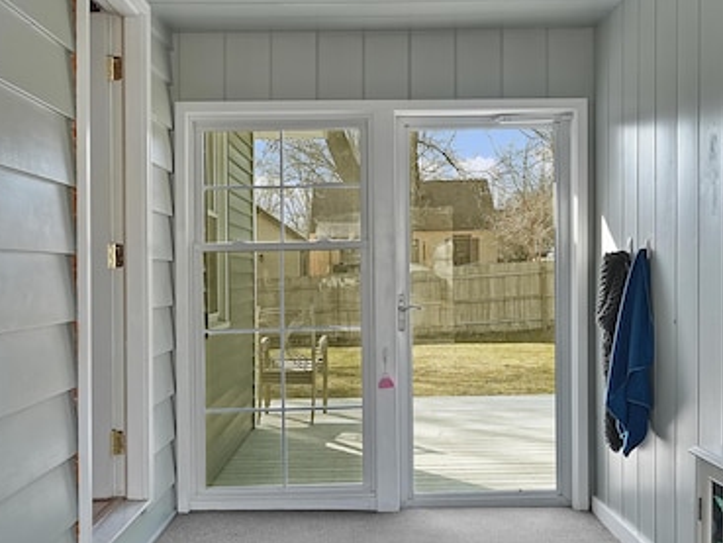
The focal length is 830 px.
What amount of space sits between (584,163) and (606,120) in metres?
0.26

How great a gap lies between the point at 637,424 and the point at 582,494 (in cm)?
100

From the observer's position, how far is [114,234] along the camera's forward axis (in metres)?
3.46

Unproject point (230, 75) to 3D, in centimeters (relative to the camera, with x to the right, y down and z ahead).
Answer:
(-64, -96, 410)

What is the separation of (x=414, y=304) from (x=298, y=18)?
59.1 inches

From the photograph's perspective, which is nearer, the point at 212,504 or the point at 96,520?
the point at 96,520

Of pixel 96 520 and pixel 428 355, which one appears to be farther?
pixel 428 355

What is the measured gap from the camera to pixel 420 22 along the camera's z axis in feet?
13.0

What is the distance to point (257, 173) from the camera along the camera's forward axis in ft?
13.7

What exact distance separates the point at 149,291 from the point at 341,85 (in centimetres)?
140

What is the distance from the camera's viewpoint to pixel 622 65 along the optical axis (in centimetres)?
361

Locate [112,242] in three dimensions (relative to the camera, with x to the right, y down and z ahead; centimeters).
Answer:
(-102, -12, 345)

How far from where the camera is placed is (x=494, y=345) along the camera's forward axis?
4.24 meters

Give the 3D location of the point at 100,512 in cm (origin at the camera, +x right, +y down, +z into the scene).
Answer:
(-100, 93, 322)

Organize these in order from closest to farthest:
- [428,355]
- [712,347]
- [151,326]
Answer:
[712,347] < [151,326] < [428,355]

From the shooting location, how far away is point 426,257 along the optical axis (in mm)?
4248

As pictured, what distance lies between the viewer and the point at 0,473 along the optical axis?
2.11 metres

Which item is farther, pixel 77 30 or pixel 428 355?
pixel 428 355

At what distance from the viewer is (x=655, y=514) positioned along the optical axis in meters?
3.17

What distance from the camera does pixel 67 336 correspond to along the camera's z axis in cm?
258

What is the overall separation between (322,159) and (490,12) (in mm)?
1074

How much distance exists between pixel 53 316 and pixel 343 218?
1.95 metres

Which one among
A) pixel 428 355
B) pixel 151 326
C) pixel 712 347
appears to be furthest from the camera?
pixel 428 355
